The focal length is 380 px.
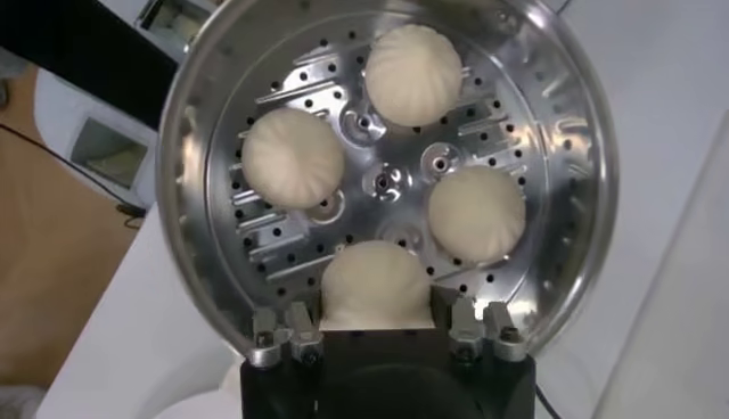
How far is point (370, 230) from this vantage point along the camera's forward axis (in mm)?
308

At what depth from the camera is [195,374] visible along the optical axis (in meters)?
0.43

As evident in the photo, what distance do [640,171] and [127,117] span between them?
106.8 centimetres

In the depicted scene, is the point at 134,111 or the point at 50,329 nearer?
the point at 134,111

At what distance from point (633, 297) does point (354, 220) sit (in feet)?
1.30

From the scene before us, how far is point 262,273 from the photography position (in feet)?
0.98

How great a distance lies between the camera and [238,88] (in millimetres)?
296

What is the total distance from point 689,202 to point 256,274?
21.20 inches

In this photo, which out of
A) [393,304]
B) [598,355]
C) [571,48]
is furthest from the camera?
[598,355]

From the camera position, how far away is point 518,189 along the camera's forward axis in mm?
282

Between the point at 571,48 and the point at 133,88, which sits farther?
the point at 133,88

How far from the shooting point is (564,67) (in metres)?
0.26

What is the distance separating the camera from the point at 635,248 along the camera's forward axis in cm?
47.2

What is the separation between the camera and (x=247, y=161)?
268 millimetres

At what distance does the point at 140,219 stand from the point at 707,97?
4.439ft

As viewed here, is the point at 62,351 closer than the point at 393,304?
No

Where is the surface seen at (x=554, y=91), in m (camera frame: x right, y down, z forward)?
(0.140, -0.093, 0.278)

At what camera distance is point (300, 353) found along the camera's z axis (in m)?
0.15

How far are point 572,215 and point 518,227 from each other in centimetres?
4.2

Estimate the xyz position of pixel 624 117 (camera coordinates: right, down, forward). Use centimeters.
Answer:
(33.3, -12.7, 48.0)

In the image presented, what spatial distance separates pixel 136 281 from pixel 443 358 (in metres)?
0.41

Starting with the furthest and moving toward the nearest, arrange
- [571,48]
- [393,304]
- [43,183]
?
[43,183] > [571,48] > [393,304]

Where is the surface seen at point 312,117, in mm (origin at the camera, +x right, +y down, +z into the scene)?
(-40, -73, 277)
